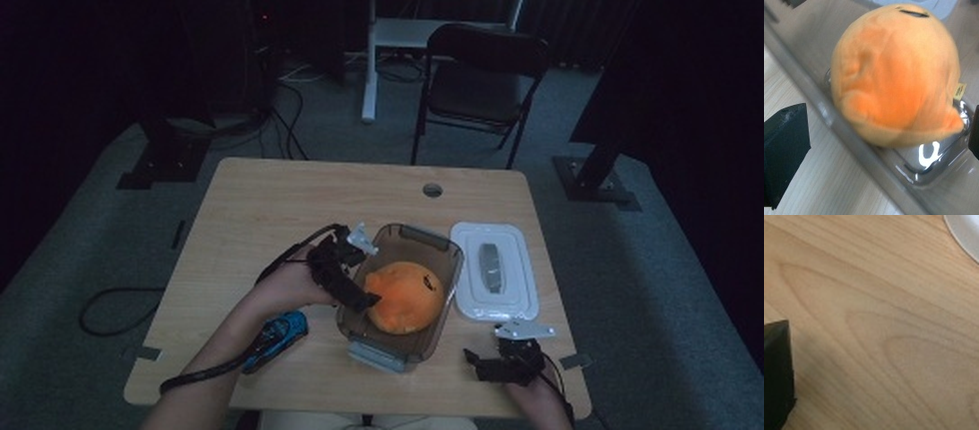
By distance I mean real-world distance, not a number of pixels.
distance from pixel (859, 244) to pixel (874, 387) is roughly 53 millimeters
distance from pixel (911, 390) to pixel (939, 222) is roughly 65 millimeters
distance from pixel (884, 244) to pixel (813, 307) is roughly 34 millimeters
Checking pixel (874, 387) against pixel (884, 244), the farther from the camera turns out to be pixel (884, 244).
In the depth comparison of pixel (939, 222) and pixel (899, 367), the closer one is pixel (899, 367).
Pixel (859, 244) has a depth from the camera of 128 millimeters.
